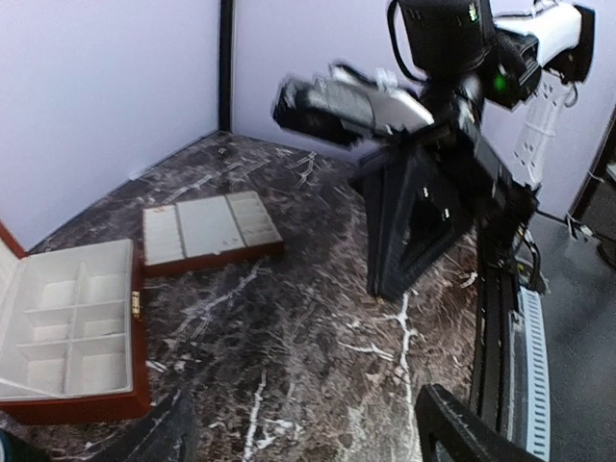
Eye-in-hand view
- If you swept your gaze across the photo from one side edge to the other, which edge, right or left, should you start from to reach the wooden box at column 73, row 368 as late as possible?
- right
- Would the NumPy slice img[:, img.shape[1] // 2:] include the wooden box at column 73, row 368?
- no
